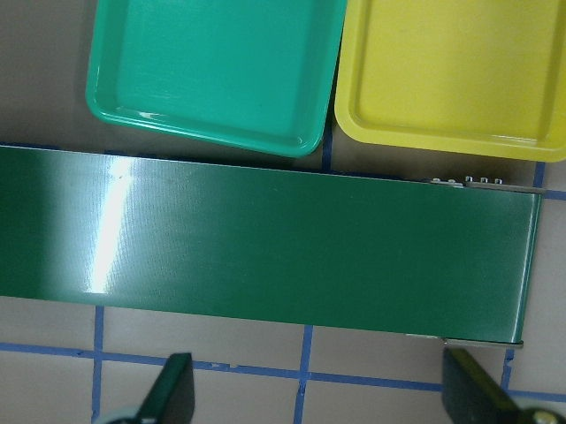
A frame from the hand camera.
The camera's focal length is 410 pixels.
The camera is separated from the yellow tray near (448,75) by 44.1cm.
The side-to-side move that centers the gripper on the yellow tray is 16.3cm right.
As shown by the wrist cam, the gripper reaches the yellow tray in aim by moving up.
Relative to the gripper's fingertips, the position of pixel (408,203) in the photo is higher.
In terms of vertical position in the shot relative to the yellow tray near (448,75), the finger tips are further down.
